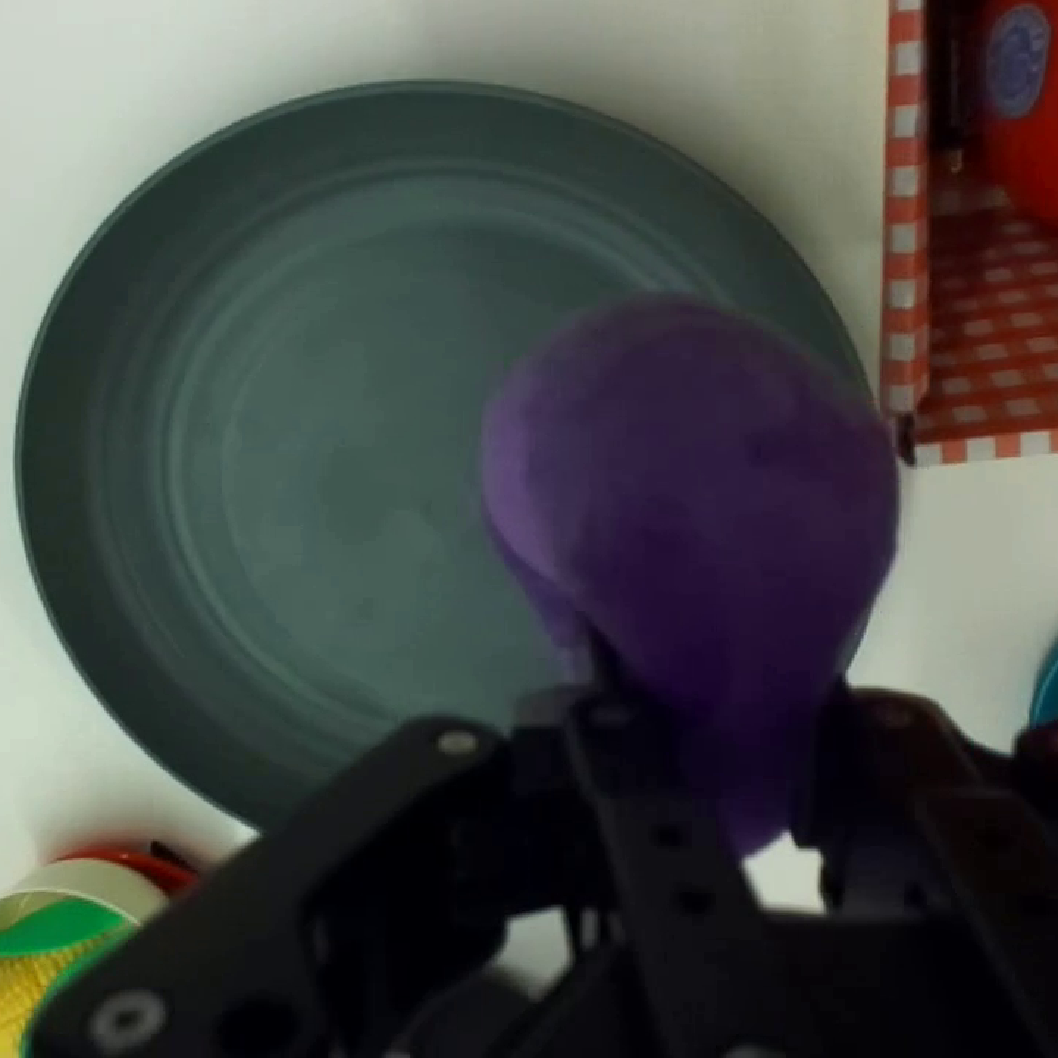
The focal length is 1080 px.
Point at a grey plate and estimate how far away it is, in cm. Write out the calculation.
Position in the image: (307, 296)
Edges: (86, 678), (656, 141)
Size in pixels = √((656 - 86)² + (678 - 141)²) = 783 px
True size ≈ 23.8 cm
Depth = focal length · true size / size in pixels = 1080 · 23.8 / 783 = 32.8 cm
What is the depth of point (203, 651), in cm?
36.3
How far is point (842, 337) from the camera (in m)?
0.28
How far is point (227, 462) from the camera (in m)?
0.34
